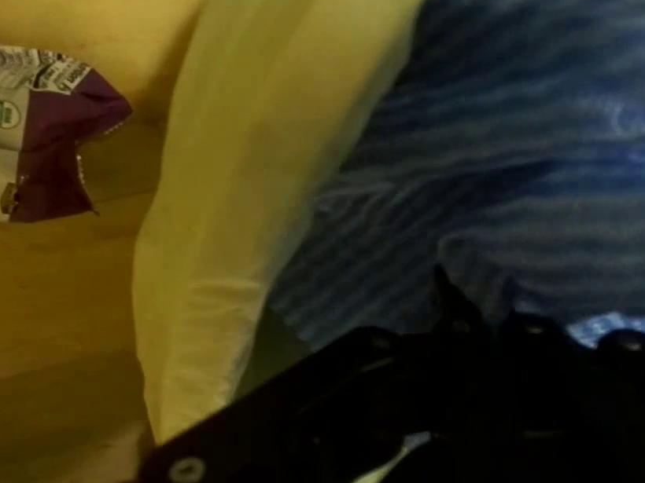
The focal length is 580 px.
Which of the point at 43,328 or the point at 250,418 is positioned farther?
the point at 43,328

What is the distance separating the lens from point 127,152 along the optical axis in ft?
1.032

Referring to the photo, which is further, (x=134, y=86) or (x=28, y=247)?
(x=28, y=247)

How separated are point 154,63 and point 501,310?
0.223 m

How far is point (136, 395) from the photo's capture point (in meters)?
0.434

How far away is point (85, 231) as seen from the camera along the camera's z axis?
0.339 m

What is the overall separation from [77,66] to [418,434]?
226 millimetres

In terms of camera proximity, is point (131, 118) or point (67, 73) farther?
point (131, 118)

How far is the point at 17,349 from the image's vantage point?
15.10 inches

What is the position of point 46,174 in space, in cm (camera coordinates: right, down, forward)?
(-12.4, -3.0, 26.9)

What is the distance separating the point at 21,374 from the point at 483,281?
35.6 centimetres

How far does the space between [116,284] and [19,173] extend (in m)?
0.125

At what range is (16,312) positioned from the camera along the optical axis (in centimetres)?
36.5

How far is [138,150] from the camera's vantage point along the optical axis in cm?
31.5

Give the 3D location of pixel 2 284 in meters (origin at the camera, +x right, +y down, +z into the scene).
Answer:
(-0.187, 0.025, 0.351)

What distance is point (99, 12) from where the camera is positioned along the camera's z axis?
10.65 inches

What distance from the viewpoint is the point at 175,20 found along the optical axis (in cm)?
27.9

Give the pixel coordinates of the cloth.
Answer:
[580,151]
